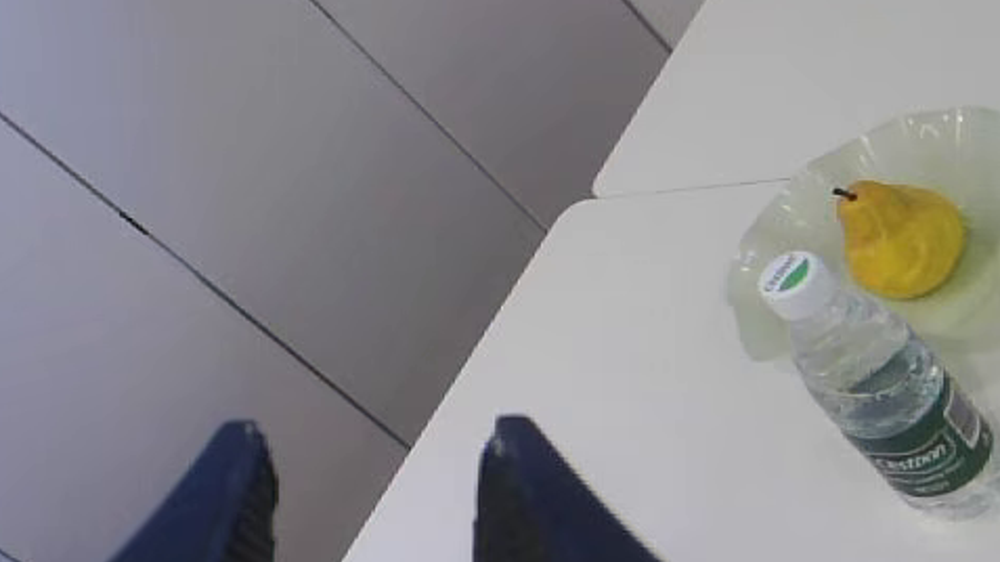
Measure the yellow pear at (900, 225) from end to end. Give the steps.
Actual size ≈ 7.2 cm
Opposite edges: (900, 185), (900, 298)
Apparent size = 298 - 185 = 113 px
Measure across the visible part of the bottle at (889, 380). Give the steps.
Actual size ≈ 5.6 cm
Opposite edges: (839, 425), (926, 349)
Apparent size = √((926 - 839)² + (425 - 349)²) = 116 px
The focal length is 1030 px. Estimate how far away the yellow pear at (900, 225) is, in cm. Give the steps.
Depth = focal length · actual size / apparent size = 1030 · 7.2 / 113 = 65.6 cm
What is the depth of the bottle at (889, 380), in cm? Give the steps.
Depth = focal length · actual size / apparent size = 1030 · 5.6 / 116 = 49.7 cm
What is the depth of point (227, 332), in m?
1.403
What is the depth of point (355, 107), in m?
1.516
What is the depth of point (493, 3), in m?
1.653
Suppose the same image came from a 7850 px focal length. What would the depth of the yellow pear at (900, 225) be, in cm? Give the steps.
Depth = focal length · actual size / apparent size = 7850 · 7.2 / 113 = 500.2 cm
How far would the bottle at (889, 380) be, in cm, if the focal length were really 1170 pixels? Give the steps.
Depth = focal length · actual size / apparent size = 1170 · 5.6 / 116 = 56.5 cm
